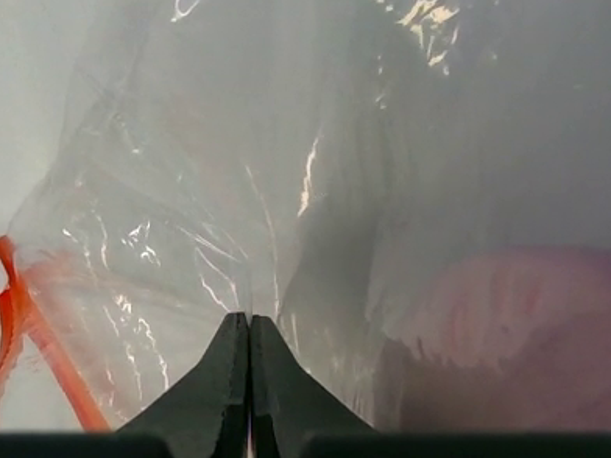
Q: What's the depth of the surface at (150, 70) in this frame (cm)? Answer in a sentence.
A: The surface at (150, 70) lies at roughly 16.7 cm from the camera.
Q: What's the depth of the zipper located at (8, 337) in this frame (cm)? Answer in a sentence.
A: The zipper located at (8, 337) lies at roughly 24.3 cm from the camera.
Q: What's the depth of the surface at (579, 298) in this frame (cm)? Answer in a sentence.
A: The surface at (579, 298) lies at roughly 14.5 cm from the camera.
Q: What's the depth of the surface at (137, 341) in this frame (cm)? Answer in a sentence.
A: The surface at (137, 341) lies at roughly 22.0 cm from the camera.
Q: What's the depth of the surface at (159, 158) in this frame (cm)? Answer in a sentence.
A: The surface at (159, 158) lies at roughly 18.0 cm from the camera.
